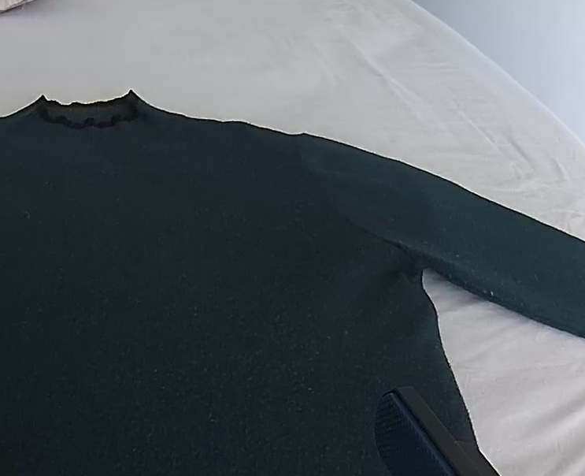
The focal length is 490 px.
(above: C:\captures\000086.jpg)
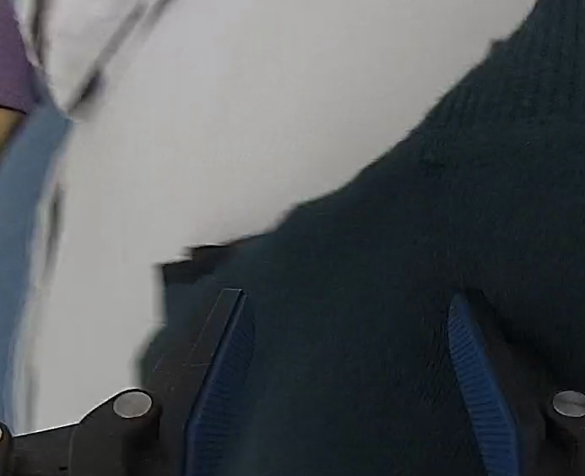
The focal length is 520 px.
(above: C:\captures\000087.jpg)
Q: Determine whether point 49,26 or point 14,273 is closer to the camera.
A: It looks like point 49,26 is nearer.
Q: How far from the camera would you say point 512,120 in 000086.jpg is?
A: Maybe 77.8cm.
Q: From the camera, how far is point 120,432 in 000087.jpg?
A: The camera is 7.4cm from point 120,432 in 000087.jpg.
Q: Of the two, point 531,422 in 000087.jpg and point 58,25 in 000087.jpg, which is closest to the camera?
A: The nearer one is point 531,422 in 000087.jpg.
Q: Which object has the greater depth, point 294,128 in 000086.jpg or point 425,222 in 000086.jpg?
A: Looks like point 294,128 in 000086.jpg.
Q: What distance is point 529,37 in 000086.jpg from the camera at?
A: Around 163.7cm.
